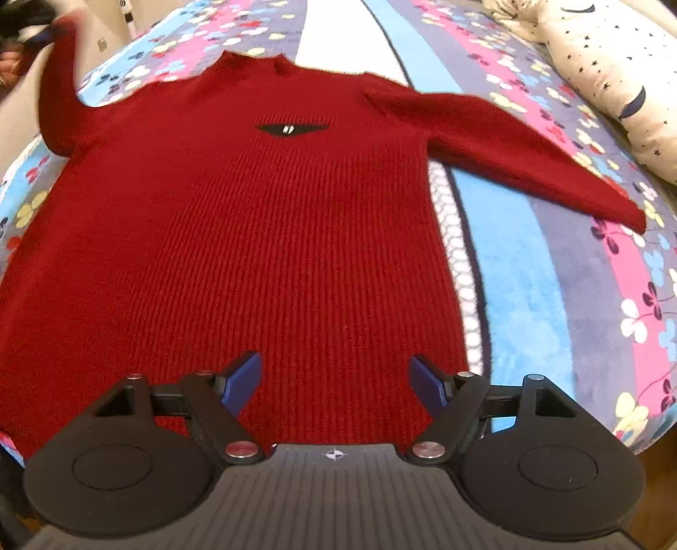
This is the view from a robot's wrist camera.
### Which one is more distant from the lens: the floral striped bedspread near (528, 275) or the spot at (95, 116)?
the spot at (95, 116)

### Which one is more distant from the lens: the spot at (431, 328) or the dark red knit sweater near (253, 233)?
the dark red knit sweater near (253, 233)

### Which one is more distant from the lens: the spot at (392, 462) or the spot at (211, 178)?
the spot at (211, 178)

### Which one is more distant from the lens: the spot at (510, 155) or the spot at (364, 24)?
the spot at (364, 24)

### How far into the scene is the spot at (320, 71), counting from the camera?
roughly 40.2 cm

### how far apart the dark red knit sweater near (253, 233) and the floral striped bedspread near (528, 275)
roughly 26.2 cm

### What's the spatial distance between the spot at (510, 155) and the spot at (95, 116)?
roughly 63.9 cm

